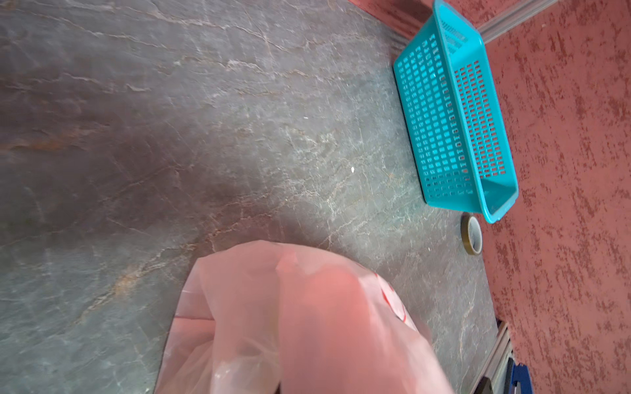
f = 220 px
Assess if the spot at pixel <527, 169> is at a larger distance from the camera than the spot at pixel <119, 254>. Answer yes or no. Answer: yes
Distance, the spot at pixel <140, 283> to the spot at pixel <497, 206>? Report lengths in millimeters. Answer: 523
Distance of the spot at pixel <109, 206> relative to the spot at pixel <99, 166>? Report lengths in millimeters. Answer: 28
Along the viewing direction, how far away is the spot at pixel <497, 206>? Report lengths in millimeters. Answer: 403
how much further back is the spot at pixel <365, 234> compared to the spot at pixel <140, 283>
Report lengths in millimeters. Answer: 159
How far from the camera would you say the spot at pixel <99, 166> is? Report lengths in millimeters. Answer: 160
